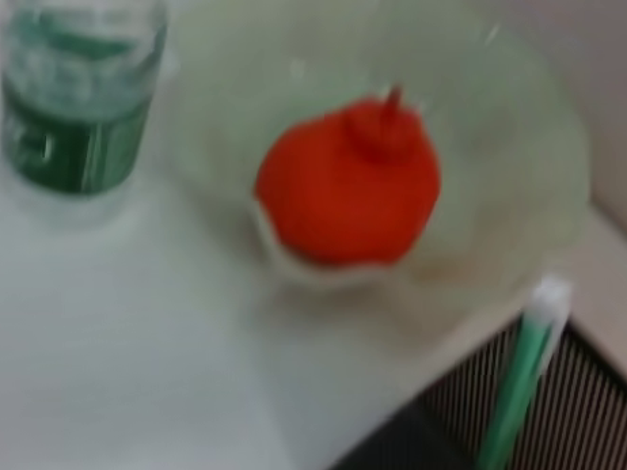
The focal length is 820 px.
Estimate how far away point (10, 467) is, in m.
0.319
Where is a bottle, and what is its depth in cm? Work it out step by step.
Pixel: (82, 25)
Edge pixels: (2, 68), (158, 68)
Span in pixels = 158 − 2 = 156 px
True span ≈ 5.7 cm
Distance from the camera = focal length × true span / span in pixels = 820 × 5.7 / 156 = 30.0 cm
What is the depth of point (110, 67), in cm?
29.3
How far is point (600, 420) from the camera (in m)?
0.292
